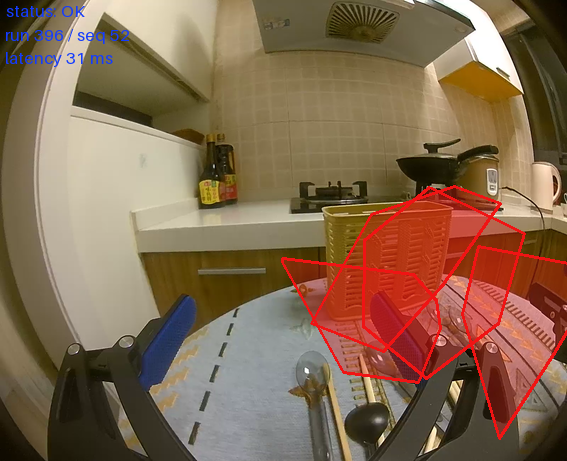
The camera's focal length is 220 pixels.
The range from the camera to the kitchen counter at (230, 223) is 15.8 inches.
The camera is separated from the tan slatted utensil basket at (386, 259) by 9.8 inches.
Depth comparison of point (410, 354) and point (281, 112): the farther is point (281, 112).
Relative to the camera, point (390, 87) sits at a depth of 32.3 inches.
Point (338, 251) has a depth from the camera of 9.9 inches.
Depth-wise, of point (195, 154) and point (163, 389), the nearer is point (163, 389).
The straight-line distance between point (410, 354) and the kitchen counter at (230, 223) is 14.7 inches.
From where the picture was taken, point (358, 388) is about 6.5 inches away.
